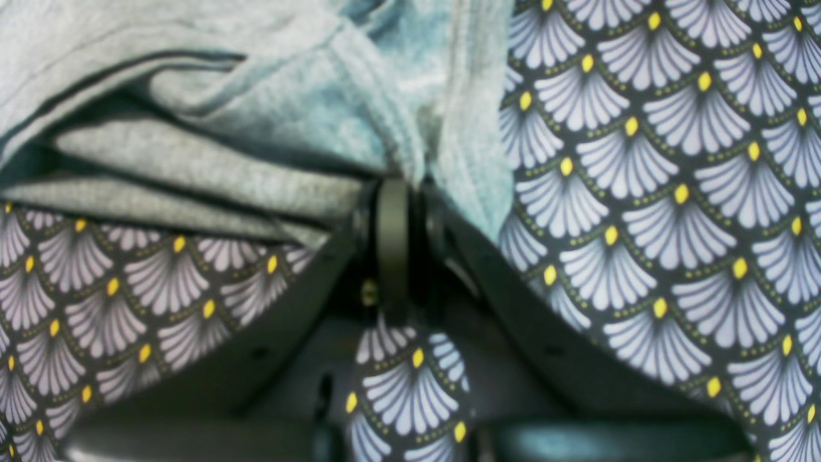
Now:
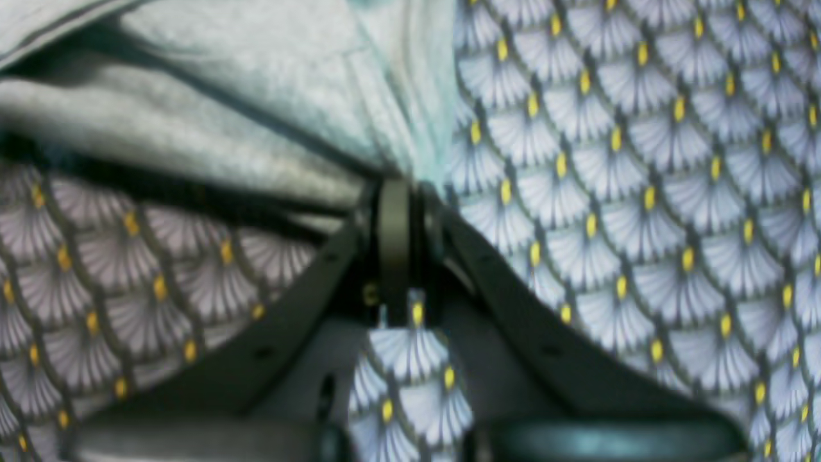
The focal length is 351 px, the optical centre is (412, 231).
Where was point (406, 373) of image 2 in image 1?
out of view
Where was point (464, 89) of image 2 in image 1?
hidden
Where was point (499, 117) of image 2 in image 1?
hidden
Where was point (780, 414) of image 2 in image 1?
out of view
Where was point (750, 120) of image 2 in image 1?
out of view
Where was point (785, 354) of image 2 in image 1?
out of view
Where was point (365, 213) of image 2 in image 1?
on the gripper
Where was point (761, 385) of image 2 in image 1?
out of view
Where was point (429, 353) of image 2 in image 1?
out of view
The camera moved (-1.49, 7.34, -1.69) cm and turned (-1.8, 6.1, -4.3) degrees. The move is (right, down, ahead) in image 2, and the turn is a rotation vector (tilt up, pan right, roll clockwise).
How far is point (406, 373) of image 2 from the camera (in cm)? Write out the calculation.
Same point in image 1: out of view, so can't triangulate
Depth ≈ 13.5 cm
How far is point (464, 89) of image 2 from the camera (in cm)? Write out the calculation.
Same point in image 1: hidden, so can't triangulate
Depth ≈ 14.6 cm
